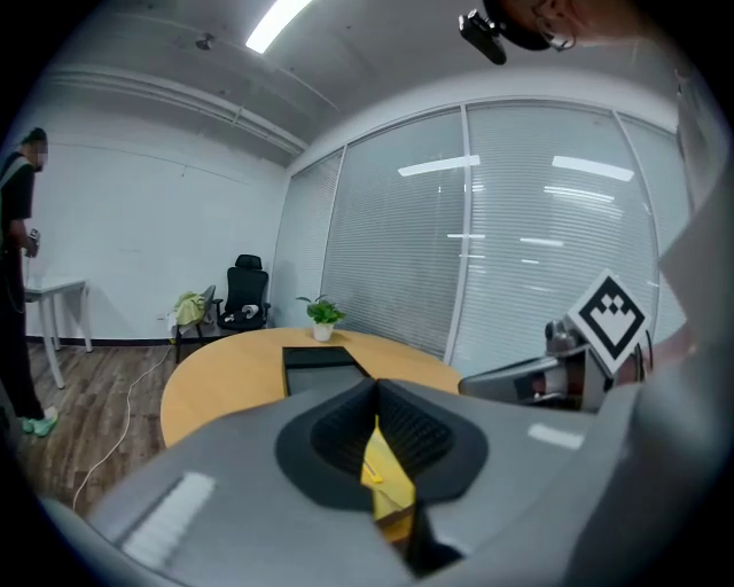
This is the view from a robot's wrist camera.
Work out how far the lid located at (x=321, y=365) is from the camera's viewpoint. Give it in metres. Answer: 0.433
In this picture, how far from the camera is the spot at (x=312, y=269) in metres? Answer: 1.532
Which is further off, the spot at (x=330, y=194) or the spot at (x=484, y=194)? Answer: spot at (x=330, y=194)
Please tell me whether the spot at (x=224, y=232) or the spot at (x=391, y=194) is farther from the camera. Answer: spot at (x=224, y=232)
